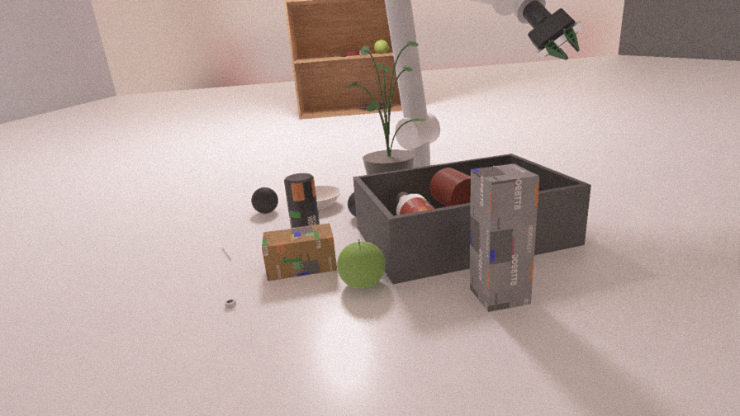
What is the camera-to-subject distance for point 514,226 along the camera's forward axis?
0.617 m

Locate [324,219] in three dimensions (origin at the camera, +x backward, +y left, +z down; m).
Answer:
(-1.054, 0.107, 0.027)

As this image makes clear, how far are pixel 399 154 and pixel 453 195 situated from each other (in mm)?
297

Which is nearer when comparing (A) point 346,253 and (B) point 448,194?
(A) point 346,253

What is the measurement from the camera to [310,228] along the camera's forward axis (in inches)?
32.88

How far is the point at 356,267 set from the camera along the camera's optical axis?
0.708 meters

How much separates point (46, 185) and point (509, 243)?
1.609 m

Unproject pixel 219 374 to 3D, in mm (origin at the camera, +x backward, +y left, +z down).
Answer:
(-576, 196, 217)

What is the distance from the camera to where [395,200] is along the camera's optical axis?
97.9cm

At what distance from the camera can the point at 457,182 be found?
2.753 feet

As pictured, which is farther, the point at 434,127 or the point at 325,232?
the point at 434,127

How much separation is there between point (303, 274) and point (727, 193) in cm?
98.1

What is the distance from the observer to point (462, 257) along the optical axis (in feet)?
2.531

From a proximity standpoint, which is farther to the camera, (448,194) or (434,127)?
(434,127)

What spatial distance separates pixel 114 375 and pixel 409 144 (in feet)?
2.883

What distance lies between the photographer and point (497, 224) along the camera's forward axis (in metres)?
0.611

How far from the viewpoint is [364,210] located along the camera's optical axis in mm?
882
